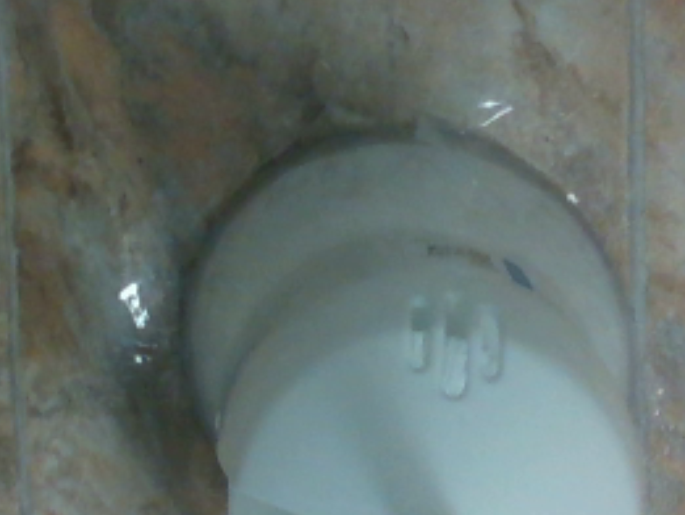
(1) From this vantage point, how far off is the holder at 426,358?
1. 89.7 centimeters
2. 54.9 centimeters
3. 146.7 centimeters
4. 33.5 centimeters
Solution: 4. 33.5 centimeters
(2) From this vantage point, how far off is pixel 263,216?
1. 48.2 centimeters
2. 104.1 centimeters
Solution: 1. 48.2 centimeters
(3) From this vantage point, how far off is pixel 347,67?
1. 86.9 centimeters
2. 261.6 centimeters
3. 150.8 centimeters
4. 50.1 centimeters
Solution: 4. 50.1 centimeters
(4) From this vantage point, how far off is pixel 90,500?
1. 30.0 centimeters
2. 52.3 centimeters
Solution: 2. 52.3 centimeters
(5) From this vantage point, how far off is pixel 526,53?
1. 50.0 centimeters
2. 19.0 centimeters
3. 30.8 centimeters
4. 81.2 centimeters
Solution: 1. 50.0 centimeters
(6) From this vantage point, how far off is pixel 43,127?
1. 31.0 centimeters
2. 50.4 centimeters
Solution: 2. 50.4 centimeters
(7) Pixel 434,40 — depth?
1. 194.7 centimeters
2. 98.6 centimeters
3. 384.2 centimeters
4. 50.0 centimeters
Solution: 4. 50.0 centimeters
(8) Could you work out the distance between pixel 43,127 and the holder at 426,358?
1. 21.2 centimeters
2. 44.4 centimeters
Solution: 1. 21.2 centimeters
